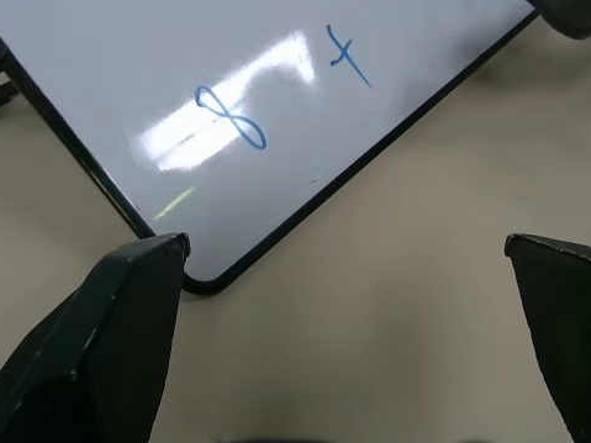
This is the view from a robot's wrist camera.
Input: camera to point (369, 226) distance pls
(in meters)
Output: approx. 0.202m
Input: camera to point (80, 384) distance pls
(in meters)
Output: approx. 0.060m
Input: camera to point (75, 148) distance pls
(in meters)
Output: approx. 0.170m
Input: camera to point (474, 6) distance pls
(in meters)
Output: approx. 0.265m
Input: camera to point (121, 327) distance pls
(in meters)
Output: approx. 0.069m
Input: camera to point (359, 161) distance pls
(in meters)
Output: approx. 0.217m
